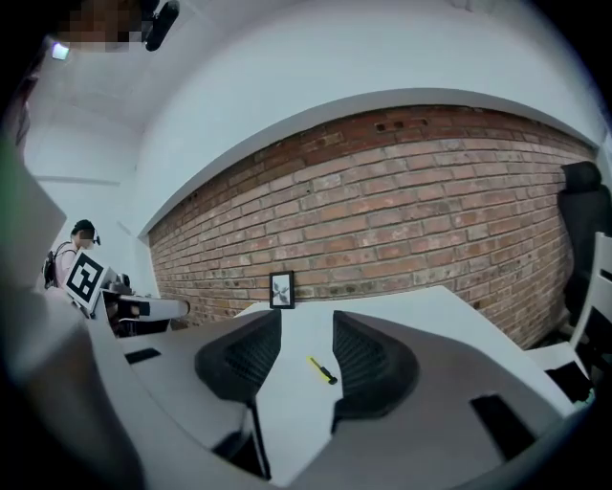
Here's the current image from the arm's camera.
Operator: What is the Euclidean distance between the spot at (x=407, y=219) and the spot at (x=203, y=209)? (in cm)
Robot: 104.0 cm
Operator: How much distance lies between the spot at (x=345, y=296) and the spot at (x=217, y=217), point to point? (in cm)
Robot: 75.3 cm
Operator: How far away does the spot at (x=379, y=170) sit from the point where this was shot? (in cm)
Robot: 45.0 cm
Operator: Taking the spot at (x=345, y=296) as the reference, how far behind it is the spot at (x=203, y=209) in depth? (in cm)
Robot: 23.8 cm
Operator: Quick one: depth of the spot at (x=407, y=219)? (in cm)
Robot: 43.2 cm
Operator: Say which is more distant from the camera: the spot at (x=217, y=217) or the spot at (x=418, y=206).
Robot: the spot at (x=217, y=217)
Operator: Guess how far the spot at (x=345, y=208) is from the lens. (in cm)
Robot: 49.9 cm
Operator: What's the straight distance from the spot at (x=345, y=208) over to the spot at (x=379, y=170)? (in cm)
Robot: 18.3 cm
